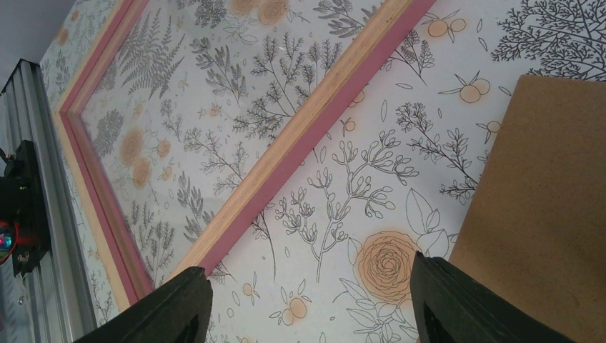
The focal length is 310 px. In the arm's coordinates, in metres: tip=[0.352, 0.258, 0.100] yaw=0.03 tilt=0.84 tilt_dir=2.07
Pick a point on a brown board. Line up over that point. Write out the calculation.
Brown board: pixel (531, 246)
Where the gripper would land: (385, 273)
Offset right in the picture ≈ 0.069 m
Offset up in the picture ≈ 0.013 m
Picture right, in the arm's axes = (cos(yaw), sin(yaw)) = (cos(0.03), sin(0.03)) = (1.000, 0.030)
Picture up, in the arm's axes = (-sin(yaw), cos(yaw)) = (-0.030, 1.000)
Move = offset right × picture right + offset up × picture up = 0.069 × (1.000, 0.030) + 0.013 × (-0.030, 1.000) = (0.069, 0.015) m
Target = tip + move = (0.352, 0.258) + (0.069, 0.015) = (0.421, 0.273) m
Distance to move = √(0.069² + 0.015²) = 0.071 m
Lined up to begin with (within 0.02 m)? 0.071 ≥ 0.02, so no
